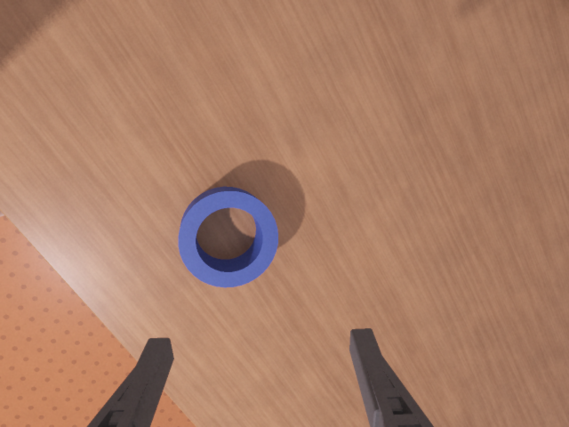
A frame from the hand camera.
Operator: Depth to pixel (202, 396), please. Report lengths in m. Return JSON.
Robot: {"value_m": 0.467}
Operator: Compute the depth of pixel (303, 229) in camera coordinates. Report lengths in m. Return JSON.
Robot: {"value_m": 0.460}
Operator: Which lies at the greater depth: pixel (2, 154) or pixel (274, 390)? Return JSON.
Robot: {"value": "pixel (274, 390)"}
Operator: Where along the depth axis is pixel (378, 66), counting from the camera? Report lengths in m. Return JSON.
Robot: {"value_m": 0.445}
Operator: Report the point-to-point distance between pixel (378, 66) and pixel (413, 165). Report lengths in m. Return JSON.
Robot: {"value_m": 0.144}
Operator: What is the distance between the camera and pixel (413, 165)? Report lengths in m. Return JSON.
Robot: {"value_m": 0.484}
Operator: From this vantage point, how far off is pixel (125, 269)? Report lengths in m. Return JSON.
Robot: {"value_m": 0.412}
